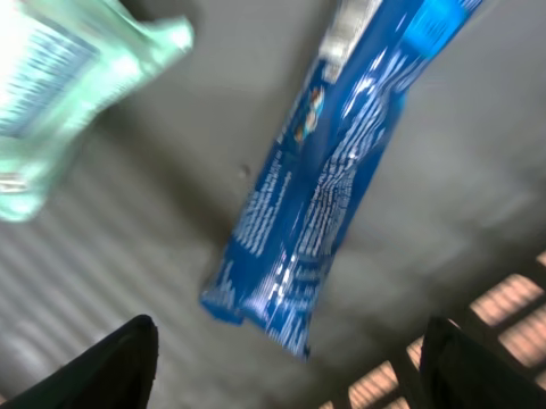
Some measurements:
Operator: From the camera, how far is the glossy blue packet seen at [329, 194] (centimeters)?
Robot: 16.1cm
